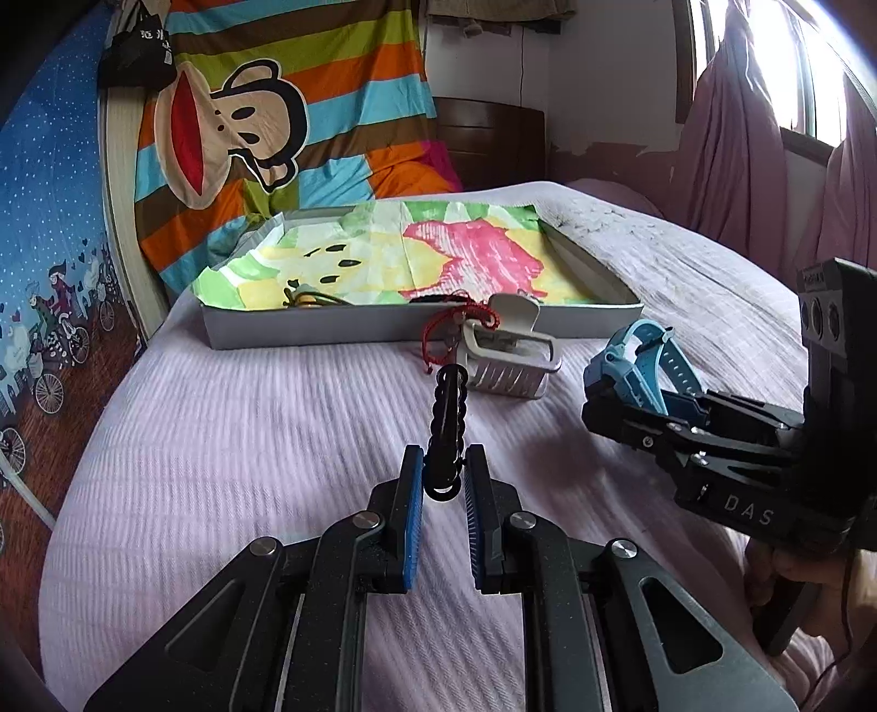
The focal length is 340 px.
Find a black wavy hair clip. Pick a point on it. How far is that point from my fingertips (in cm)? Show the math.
Where the fingertips would meet: pixel (439, 456), depth ~ 13.1 cm
Black wavy hair clip: pixel (448, 422), depth ~ 12.2 cm
Ahead = object depth - fingertip depth = 12.2 - 13.1 = -0.9 cm
Right of the fingertips ~ 0.3 cm
Down from the fingertips ~ -1.5 cm
Total distance = sqrt(ahead**2 + right**2 + down**2) = sqrt((-0.9)**2 + 0.3**2 + (-1.5)**2) = 1.8 cm
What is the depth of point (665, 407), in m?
0.14
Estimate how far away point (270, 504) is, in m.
0.12
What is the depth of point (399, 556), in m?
0.07
